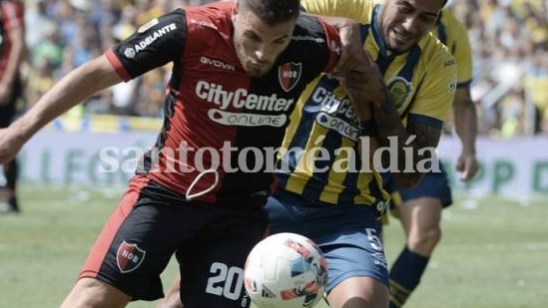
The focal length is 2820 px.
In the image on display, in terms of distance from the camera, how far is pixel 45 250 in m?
29.2

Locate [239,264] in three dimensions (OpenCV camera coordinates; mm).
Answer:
(-168, 532, 13547)

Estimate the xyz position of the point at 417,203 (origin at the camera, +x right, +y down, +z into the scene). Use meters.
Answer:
(1.01, 0.35, 19.86)

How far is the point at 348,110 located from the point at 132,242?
212 cm

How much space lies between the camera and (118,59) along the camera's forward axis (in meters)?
12.9

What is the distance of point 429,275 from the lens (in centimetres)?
2697

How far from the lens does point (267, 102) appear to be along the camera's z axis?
1352 centimetres

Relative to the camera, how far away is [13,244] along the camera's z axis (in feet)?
98.3

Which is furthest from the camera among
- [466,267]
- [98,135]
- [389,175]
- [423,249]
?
[98,135]

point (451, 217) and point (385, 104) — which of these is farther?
point (451, 217)

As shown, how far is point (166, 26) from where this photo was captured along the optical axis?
42.9 ft

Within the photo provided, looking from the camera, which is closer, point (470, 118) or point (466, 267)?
point (470, 118)

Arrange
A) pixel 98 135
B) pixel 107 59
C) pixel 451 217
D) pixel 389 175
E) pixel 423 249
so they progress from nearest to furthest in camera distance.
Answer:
pixel 107 59 → pixel 389 175 → pixel 423 249 → pixel 451 217 → pixel 98 135

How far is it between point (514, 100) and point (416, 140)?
3429 centimetres

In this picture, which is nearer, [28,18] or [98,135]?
[98,135]

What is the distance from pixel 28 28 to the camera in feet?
180

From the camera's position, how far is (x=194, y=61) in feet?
43.5

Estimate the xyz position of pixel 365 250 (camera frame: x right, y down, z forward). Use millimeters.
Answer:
(477, 503, 14657)

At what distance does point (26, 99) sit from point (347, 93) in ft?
124

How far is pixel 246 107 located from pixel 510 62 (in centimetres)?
3727

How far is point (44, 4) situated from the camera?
57.0 meters

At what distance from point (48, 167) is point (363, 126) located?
102 ft

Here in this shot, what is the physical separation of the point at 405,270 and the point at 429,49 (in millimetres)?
4155
